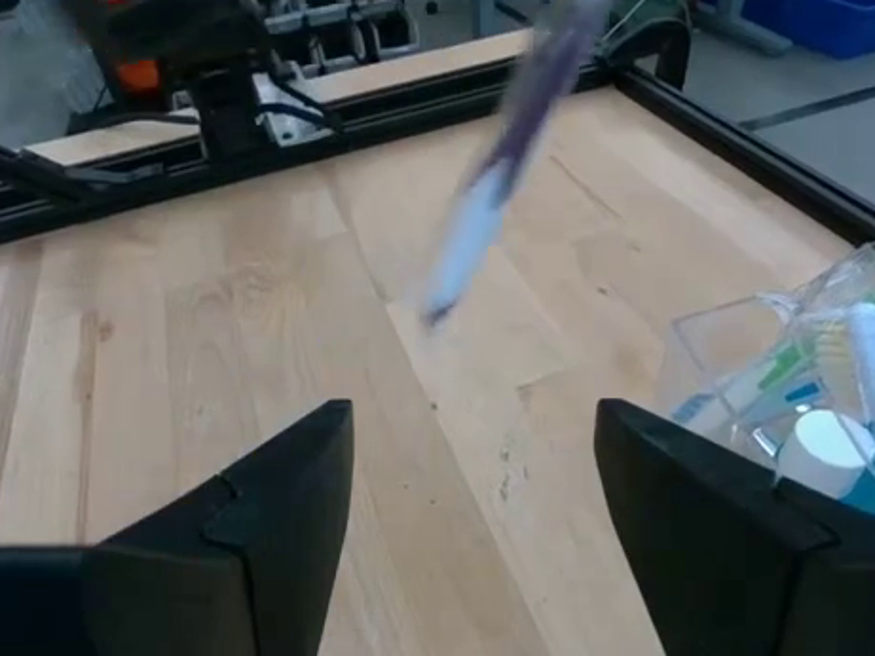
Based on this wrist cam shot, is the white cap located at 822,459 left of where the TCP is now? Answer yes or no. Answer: No
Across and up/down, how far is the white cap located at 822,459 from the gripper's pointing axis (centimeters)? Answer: right 11.8; down 5.3
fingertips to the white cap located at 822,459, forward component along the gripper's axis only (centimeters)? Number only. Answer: 6.7
